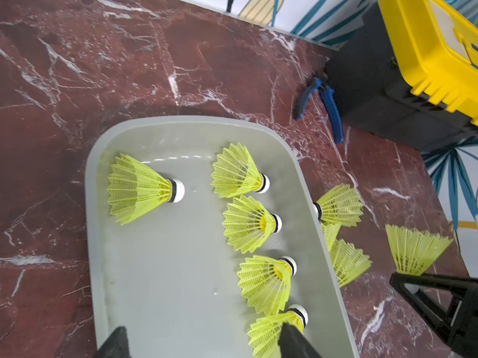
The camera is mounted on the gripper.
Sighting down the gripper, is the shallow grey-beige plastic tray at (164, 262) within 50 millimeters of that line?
No.
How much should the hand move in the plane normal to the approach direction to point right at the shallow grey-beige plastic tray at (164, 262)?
Left: 45 millimeters, down: 101 millimeters.
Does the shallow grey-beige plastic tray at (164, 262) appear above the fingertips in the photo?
Yes.
